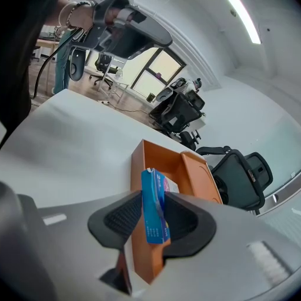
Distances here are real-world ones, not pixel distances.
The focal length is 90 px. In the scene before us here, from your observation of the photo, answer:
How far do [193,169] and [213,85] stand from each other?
3.446 metres

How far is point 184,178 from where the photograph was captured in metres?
0.221

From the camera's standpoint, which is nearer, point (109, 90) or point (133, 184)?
point (133, 184)

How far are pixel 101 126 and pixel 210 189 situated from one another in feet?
1.239

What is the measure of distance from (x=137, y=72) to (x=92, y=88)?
58.95 inches

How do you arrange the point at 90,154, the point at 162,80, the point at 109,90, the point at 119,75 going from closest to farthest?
the point at 90,154
the point at 119,75
the point at 109,90
the point at 162,80

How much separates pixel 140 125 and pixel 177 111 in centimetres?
134.9

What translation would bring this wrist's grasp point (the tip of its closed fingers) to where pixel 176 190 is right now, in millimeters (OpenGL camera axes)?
(63, -42, -80)

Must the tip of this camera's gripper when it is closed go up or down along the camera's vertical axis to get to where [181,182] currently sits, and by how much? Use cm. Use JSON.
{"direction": "down", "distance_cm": 3.7}

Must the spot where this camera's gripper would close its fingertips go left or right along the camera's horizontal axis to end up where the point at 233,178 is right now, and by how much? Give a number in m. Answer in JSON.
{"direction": "right", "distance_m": 0.693}

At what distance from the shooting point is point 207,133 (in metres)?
1.998

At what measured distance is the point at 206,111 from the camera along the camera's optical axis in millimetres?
2168

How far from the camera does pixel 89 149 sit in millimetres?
181

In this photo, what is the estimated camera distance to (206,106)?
2.195 metres

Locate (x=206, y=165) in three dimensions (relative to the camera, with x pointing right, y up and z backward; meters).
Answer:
(0.211, -0.058, -0.298)

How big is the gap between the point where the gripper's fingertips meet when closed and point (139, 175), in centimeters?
5.5

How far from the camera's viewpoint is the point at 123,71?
2047mm

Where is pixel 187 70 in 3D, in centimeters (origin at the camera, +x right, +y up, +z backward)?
(111.4, 240.5, -198.4)

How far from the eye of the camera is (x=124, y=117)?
0.315 meters

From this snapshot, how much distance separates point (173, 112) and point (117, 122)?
4.781 feet

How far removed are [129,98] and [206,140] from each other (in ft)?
7.580

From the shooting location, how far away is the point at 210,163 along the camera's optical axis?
173.5 centimetres

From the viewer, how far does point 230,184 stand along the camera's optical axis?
1.886 ft

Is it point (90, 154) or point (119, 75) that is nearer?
point (90, 154)

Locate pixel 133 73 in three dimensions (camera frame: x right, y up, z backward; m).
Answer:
(-0.524, 2.341, -2.144)

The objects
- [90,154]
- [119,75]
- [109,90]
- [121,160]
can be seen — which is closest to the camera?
[90,154]
